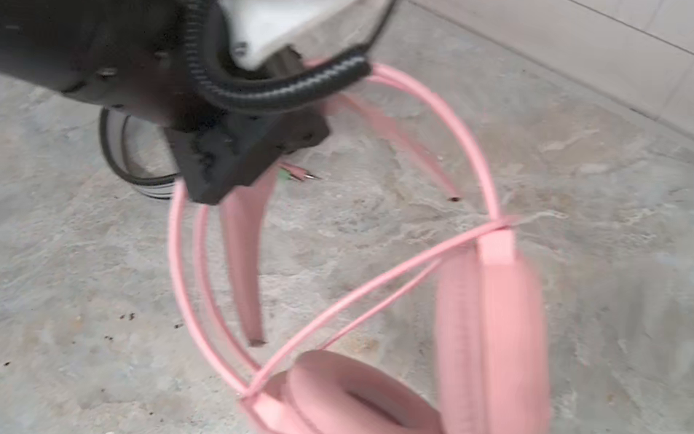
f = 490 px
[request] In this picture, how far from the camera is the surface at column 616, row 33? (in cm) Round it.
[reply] 55 cm.
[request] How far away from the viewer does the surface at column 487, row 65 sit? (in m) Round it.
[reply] 0.62 m.
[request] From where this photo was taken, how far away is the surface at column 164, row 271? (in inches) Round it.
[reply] 20 in.
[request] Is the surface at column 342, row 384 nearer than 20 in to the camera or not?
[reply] Yes.
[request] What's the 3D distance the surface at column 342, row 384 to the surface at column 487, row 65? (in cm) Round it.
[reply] 48 cm.
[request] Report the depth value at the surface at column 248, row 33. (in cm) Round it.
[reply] 21 cm.
